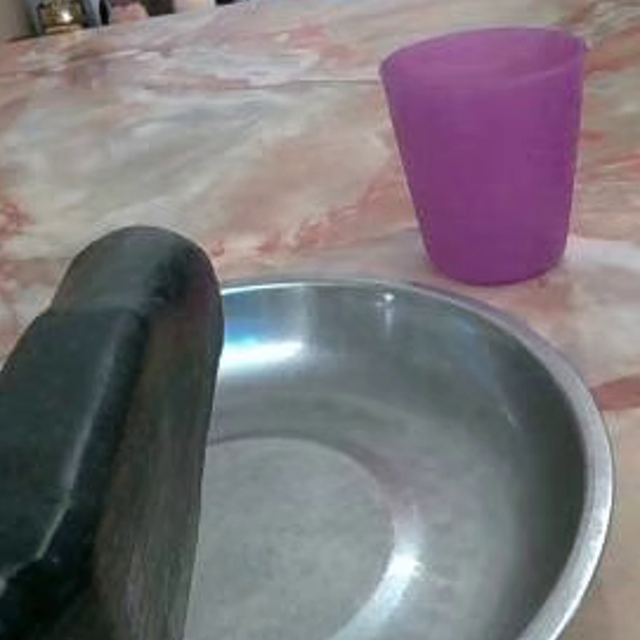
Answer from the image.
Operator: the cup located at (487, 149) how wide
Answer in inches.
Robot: That'd be about 2.4in.
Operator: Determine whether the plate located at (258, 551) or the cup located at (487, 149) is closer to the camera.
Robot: The plate, by the look of it.
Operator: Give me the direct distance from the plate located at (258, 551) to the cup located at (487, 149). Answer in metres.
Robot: Estimated: 0.147m.
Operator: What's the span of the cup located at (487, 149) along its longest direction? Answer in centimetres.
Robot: It's about 9.5cm long.
